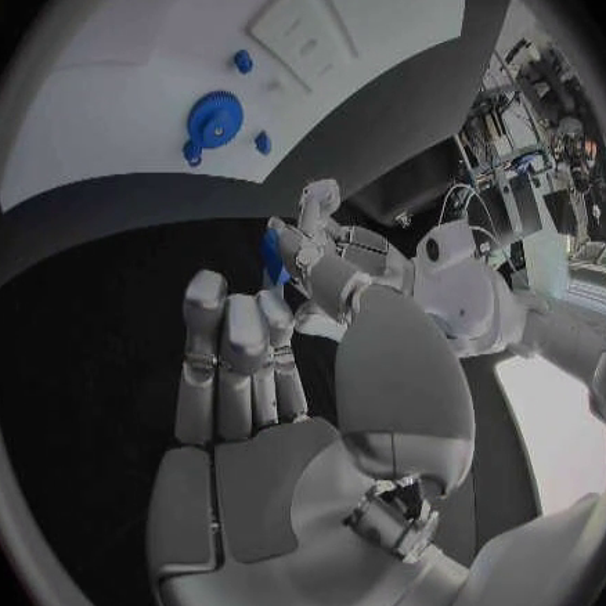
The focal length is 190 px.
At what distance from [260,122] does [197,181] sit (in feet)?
0.388

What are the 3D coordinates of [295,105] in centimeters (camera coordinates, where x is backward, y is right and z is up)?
(-19.3, -1.1, 20.4)

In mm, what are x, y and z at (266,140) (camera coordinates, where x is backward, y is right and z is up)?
(-212, -49, 172)

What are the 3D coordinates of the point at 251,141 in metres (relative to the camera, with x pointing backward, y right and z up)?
(-0.218, -0.072, 0.178)

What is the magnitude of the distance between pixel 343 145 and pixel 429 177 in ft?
3.800

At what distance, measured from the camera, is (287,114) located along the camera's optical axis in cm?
20.0

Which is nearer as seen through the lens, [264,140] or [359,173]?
[264,140]

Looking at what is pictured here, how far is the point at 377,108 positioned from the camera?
24.6 cm

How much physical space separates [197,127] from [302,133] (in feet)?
0.547

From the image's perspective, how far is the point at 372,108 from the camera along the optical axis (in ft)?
0.802

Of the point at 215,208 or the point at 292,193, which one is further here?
the point at 292,193

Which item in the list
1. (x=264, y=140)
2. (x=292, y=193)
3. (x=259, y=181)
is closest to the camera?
(x=264, y=140)

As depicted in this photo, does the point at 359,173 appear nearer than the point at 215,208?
No

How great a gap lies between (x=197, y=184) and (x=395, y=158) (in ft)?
1.792

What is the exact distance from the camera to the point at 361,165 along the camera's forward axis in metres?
0.457

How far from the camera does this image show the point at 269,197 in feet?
1.337

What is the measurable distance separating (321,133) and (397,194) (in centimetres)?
128.4

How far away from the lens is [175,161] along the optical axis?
0.171 meters

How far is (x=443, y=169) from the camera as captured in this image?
94.3 centimetres

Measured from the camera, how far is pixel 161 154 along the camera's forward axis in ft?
0.490

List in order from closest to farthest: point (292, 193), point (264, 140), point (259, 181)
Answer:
point (264, 140) → point (259, 181) → point (292, 193)

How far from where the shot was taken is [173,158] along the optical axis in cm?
16.6

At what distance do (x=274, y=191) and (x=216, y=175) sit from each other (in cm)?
17.5
